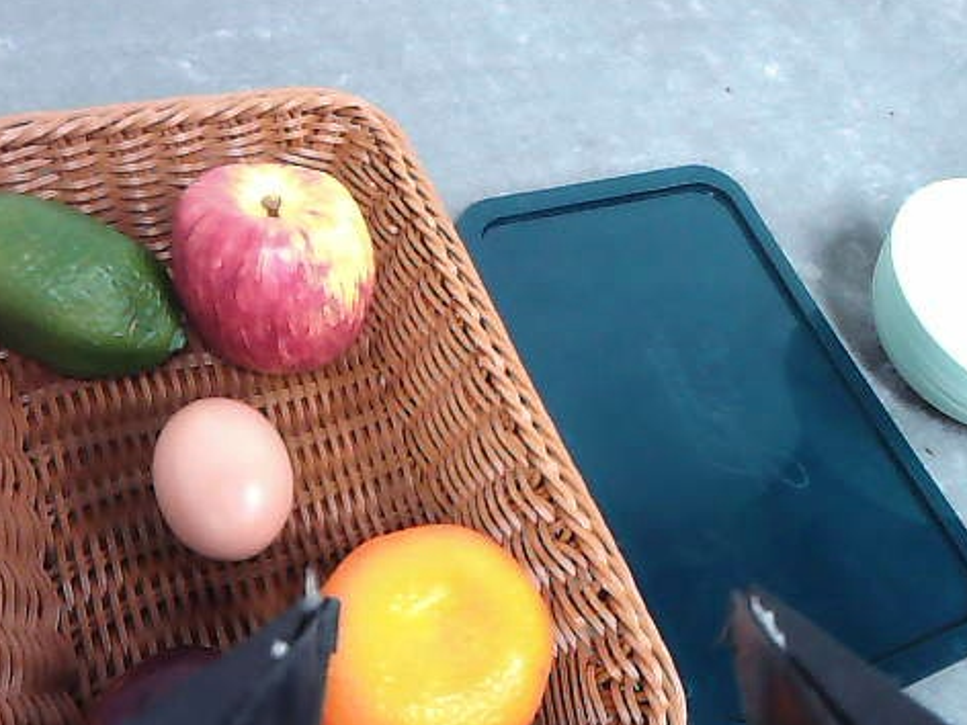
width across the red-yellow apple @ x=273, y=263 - 6.8 cm.
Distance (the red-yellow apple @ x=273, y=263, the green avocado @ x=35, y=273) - 7.6 cm.
